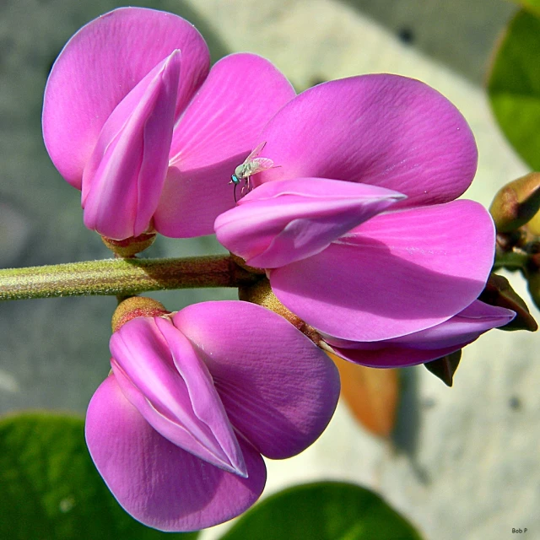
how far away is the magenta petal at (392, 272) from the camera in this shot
5.3 centimeters.

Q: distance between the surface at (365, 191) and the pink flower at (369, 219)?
0.6 centimeters.

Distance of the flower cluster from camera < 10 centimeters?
Yes.

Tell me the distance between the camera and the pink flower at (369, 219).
5.5 centimeters.

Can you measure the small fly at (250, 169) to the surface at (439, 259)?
1.2 centimeters.

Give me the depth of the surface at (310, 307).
5.3 centimeters.

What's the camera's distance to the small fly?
5.4 centimeters.

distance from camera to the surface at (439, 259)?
5.3 centimeters.

